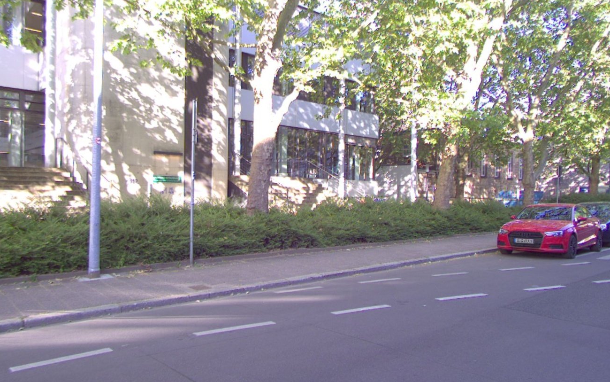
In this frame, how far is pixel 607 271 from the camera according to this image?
33.8ft

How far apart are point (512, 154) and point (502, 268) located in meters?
42.0

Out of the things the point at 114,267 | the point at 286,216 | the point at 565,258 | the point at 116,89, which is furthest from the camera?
the point at 116,89

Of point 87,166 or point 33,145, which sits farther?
point 33,145

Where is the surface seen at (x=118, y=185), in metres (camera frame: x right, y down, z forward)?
(-6.74, -0.19, 16.20)

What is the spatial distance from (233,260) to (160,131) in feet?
30.7

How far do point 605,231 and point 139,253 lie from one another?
44.6 feet

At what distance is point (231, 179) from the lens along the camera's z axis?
2100cm

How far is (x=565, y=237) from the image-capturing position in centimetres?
1261

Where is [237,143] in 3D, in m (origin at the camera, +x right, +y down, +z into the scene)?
(-3.15, -2.09, 21.24)

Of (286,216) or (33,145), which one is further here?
(33,145)

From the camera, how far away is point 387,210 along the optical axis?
15581 millimetres

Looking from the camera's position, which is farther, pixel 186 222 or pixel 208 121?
pixel 208 121

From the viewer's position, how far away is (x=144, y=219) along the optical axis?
31.6 feet

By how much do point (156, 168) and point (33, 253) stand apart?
33.7ft

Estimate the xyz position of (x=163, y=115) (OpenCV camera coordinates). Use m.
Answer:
(-5.48, -2.81, 17.47)

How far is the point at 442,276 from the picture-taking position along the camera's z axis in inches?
367

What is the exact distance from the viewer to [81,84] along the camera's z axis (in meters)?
15.8

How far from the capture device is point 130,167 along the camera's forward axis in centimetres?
1654

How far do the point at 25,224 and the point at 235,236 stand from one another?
4.18 meters

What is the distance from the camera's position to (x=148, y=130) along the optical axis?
17.0 m

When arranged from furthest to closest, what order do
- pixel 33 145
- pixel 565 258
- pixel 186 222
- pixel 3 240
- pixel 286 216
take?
pixel 33 145
pixel 565 258
pixel 286 216
pixel 186 222
pixel 3 240

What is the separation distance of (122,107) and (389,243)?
10.3 m
